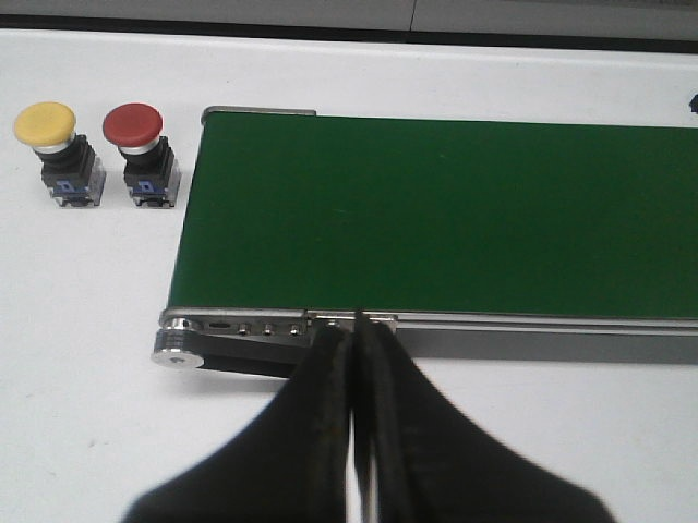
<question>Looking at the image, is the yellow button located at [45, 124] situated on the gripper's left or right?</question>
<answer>The answer is left.</answer>
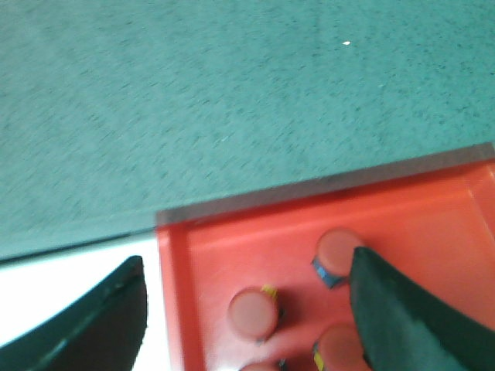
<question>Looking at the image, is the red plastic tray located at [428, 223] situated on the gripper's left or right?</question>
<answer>The answer is right.</answer>
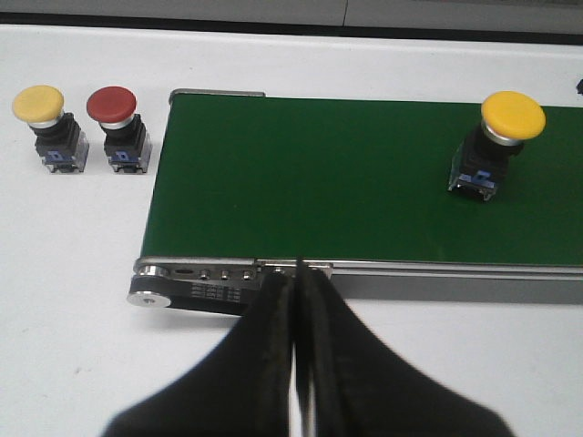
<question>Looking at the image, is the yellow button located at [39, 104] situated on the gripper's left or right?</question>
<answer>The answer is left.</answer>
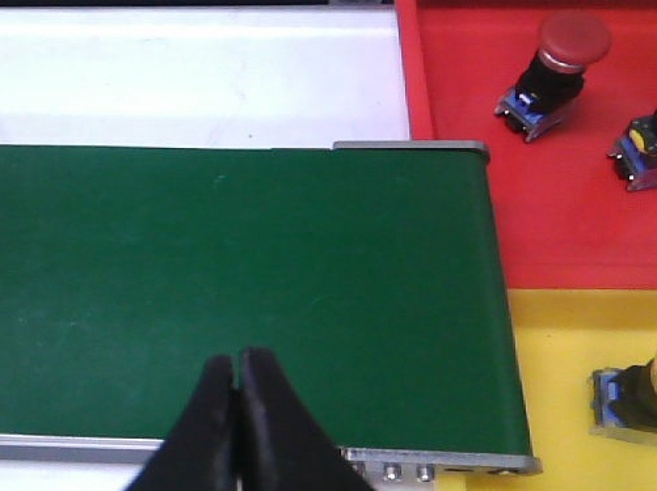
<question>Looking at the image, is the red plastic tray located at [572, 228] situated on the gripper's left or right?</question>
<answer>The answer is right.</answer>
